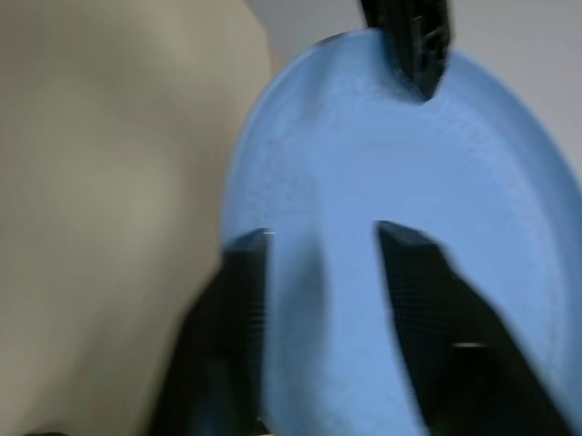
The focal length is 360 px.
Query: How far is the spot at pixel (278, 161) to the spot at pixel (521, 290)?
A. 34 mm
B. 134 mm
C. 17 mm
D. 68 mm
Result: B
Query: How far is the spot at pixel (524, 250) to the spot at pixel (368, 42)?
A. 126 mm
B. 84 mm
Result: A
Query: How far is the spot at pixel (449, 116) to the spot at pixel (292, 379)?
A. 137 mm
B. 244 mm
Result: A
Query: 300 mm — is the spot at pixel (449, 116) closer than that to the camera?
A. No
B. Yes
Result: B
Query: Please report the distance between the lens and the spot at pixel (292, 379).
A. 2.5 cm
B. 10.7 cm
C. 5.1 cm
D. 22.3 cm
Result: B
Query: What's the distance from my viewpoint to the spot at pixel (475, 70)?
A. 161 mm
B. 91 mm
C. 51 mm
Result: A
